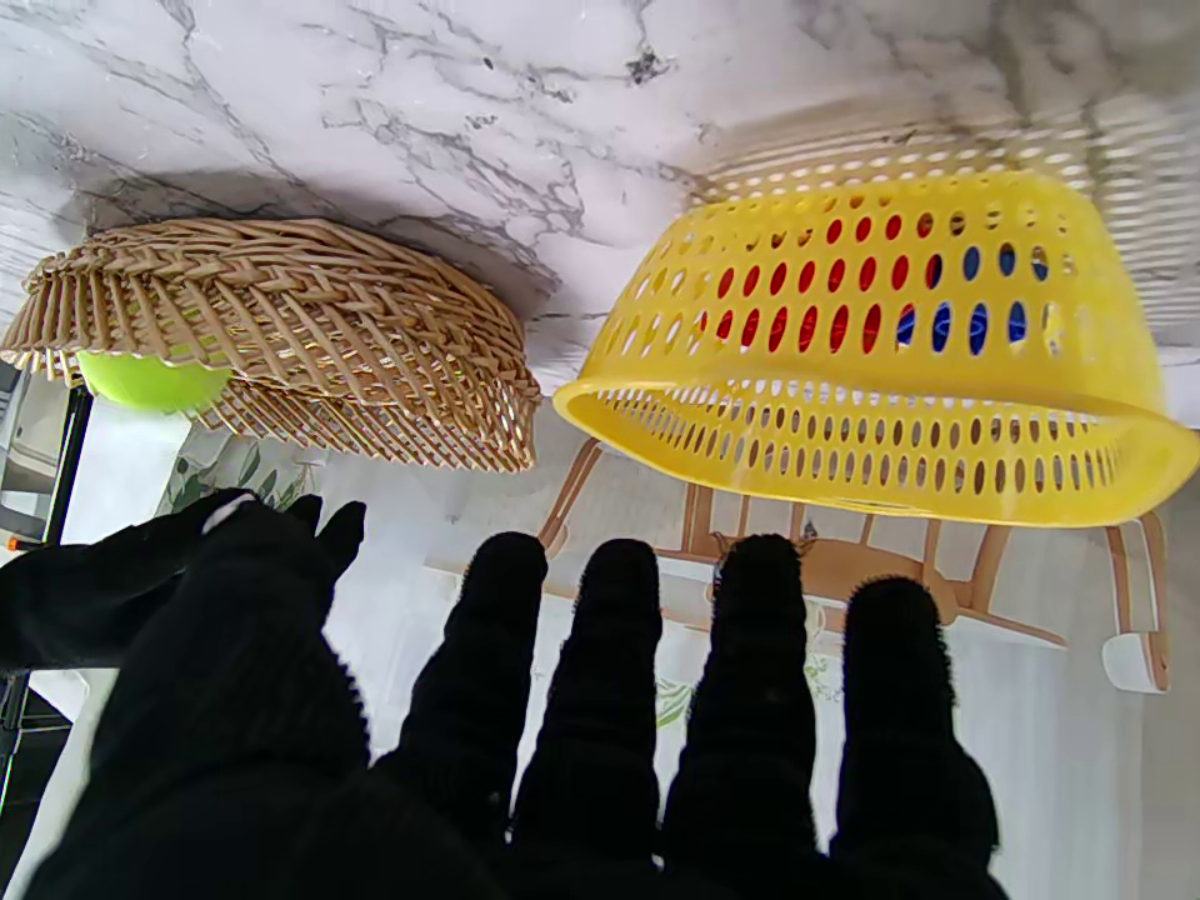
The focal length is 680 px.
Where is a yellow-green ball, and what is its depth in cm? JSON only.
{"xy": [155, 385], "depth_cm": 36.2}
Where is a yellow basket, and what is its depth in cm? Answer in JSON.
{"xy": [876, 354], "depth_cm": 14.7}
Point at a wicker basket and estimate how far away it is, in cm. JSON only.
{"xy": [365, 341], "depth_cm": 26.6}
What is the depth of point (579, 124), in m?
0.187
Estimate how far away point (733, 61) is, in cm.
15.4
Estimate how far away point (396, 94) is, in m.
0.189
